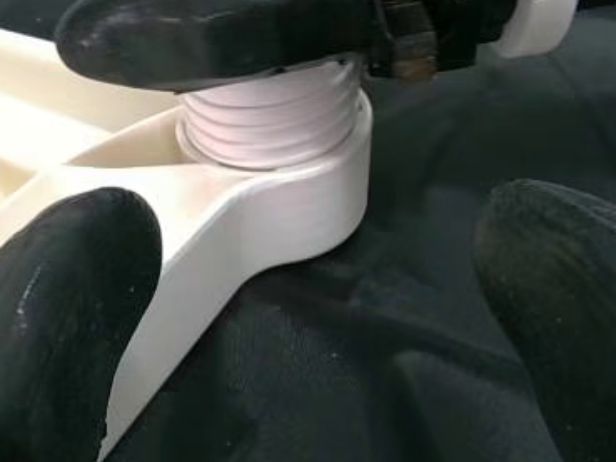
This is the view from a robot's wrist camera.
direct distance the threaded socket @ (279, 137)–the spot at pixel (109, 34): 5.2 cm.
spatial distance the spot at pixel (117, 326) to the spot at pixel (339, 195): 11.3 cm.
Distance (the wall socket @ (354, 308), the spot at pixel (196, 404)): Not in frame.
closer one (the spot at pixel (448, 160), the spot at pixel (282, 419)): The spot at pixel (282, 419).
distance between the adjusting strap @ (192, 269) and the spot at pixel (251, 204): Not in the image.
